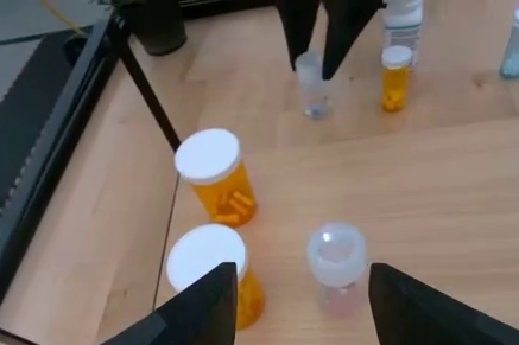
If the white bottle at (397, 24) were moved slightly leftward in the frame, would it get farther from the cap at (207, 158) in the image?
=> No.
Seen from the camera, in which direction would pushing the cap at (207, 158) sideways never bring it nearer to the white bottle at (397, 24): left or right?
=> Left.
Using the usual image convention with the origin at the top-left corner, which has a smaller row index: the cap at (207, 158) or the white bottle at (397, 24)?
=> The white bottle.
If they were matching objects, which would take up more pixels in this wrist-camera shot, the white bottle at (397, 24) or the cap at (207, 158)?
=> The cap.
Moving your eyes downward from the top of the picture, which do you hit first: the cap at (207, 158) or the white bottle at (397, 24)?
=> The white bottle.
